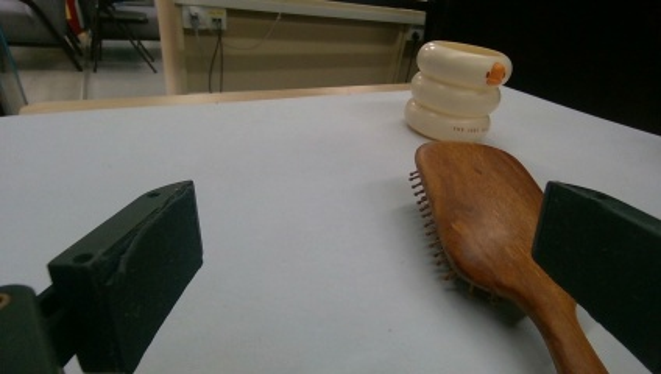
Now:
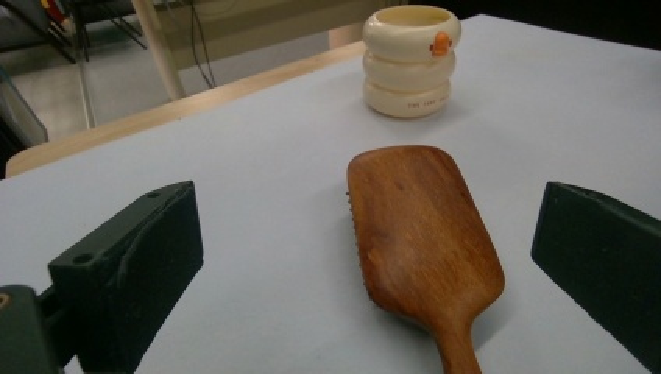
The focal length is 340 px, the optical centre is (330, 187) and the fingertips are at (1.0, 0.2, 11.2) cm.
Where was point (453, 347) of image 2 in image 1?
[564, 325]
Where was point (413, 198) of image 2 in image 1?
[494, 182]
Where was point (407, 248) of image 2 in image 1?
[496, 223]
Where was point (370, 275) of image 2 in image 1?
[456, 244]
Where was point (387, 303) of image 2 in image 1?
[479, 272]
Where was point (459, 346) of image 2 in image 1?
[569, 325]
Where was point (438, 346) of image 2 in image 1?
[541, 326]
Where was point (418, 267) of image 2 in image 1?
[512, 241]
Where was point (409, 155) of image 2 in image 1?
[481, 148]
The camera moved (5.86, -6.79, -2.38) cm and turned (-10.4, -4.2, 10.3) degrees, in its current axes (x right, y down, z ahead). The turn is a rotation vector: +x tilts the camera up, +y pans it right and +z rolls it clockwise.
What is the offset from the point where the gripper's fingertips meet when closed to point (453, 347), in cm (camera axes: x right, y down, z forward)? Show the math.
In image 1: (564, 325)
Lens distortion: small
Corrected for the turn = (564, 325) rotated by (10.4, 4.2, -10.3) degrees = (607, 218)
Shift in x = 607 - 453 = 154 px
Pixels from centre = 607 - 330 = 277 px
Depth = (focal length × move right - pixels from centre × move ahead) / shift = (340 × 5.86 - 277 × (-2.38)) / 154 = (1992.4 - (-659.26)) / 154 = 2651.66 / 154 = 17.2 cm
Right of the camera = (x - centre x) × depth / focal length = (453 - 330) × 17.2 / 340 = 6.2 cm
Down from the camera = (y - centre y) × depth / focal length = (347 - 187) × 17.2 / 340 = 8.1 cm
From the fingertips = (right, down, depth) - fingertips = (6.2, 8.1, 17.2) - (1.0, 0.2, 11.2) = (5.2, 7.9, 6.0) cm
If I closed now, would that point be between the fingertips? no
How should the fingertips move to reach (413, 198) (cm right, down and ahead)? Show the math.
In image 1: (494, 182)
Lens distortion: small
Corrected for the turn = (494, 182) rotated by (10.4, 4.2, -10.3) degrees = (521, 84)
Shift in y = 84 - 198 = -114 px
Pixels from centre = 84 - 187 = -103 px
Depth = (focal length × move down - pixels from centre × move ahead) / shift = (340 × (-6.79) - (-103) × (-2.38)) / (-114) = (-2308.6 - 245.14) / (-114) = -2553.74 / (-114) = 22.4 cm
Right of the camera = (x - centre x) × depth / focal length = (413 - 330) × 22.4 / 340 = 5.5 cm
Down from the camera = (y - centre y) × depth / focal length = (198 - 187) × 22.4 / 340 = 0.7 cm
From the fingertips = (right, down, depth) - fingertips = (5.5, 0.7, 22.4) - (1.0, 0.2, 11.2) = (4.5, 0.5, 11.2) cm
If I closed now, would that point be between the fingertips? no
